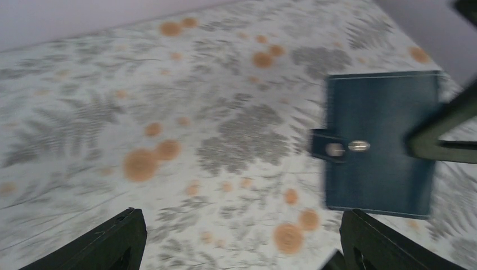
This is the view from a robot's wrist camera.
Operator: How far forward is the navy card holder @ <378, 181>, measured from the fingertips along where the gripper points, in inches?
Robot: 2.9 in or so.
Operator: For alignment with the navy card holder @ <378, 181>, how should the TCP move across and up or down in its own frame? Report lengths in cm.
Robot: The gripper should go 9.8 cm to the right and 3.4 cm down.
